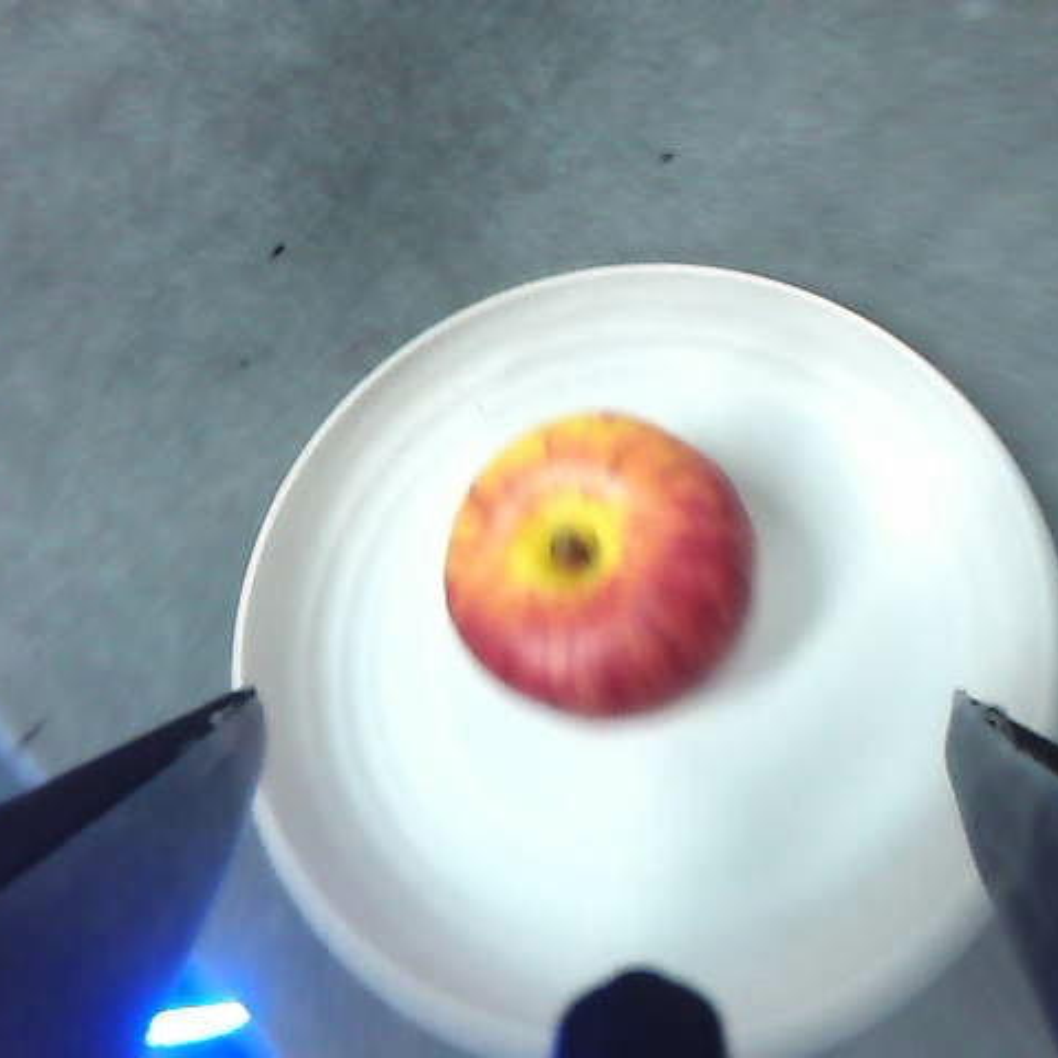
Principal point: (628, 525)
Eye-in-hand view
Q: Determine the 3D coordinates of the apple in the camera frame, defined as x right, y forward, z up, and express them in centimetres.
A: (-0.6, 20.0, -0.8)
